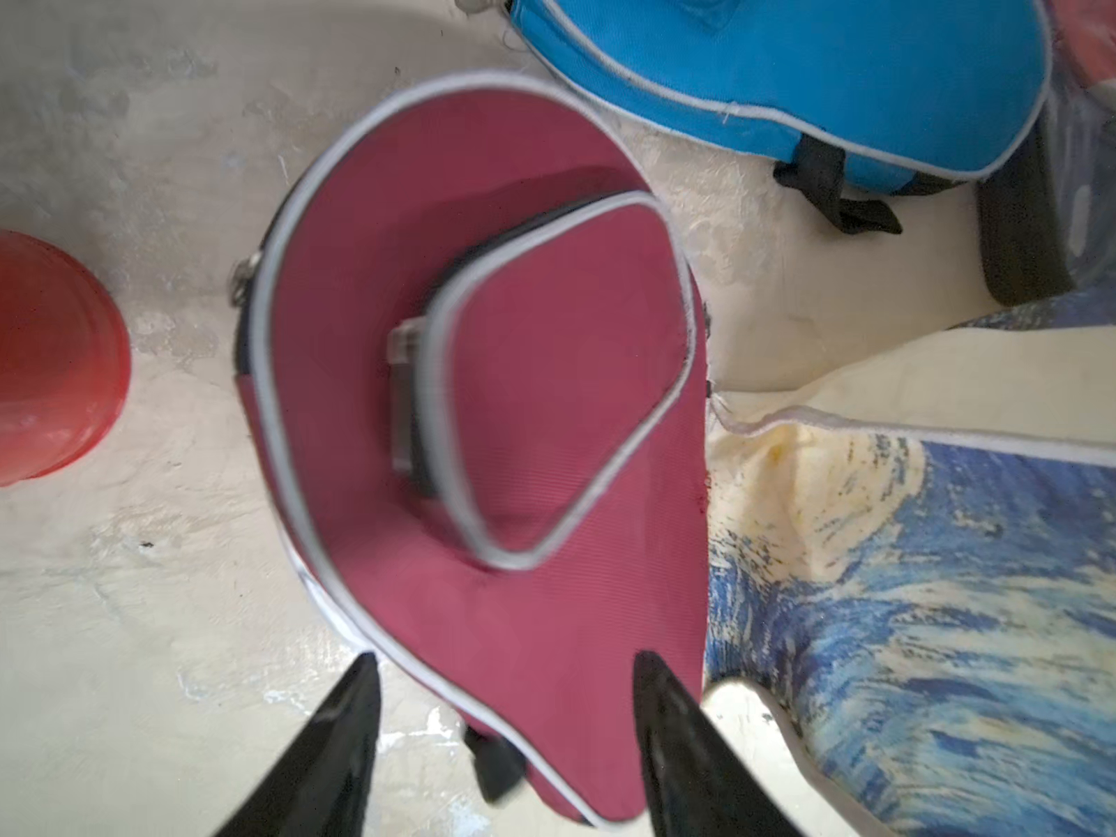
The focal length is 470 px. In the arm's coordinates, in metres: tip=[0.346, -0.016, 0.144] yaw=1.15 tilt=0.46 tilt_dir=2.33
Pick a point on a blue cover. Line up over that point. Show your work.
Blue cover: at (911, 82)
Going straight down, the gripper lands at: (460, 507)
Offset right in the image ~ 0.208 m
Offset up in the image ~ 0.184 m
Image right, in the arm's axes = (cos(yaw), sin(yaw)) = (cos(1.15), sin(1.15)) = (0.408, 0.913)
Image up, in the arm's axes = (-sin(yaw), cos(yaw)) = (-0.913, 0.408)
Move = offset right * image right + offset up * image up = 0.208 * (0.408, 0.913) + 0.184 * (-0.913, 0.408) = (-0.083, 0.265) m
New position = tip + move = (0.346, -0.016) + (-0.083, 0.265) = (0.263, 0.249) m
Distance to move = sqrt((-0.083)**2 + 0.265**2) = 0.278 m
Lined up before the move (within 0.02 m)? 0.278 >= 0.02, so no
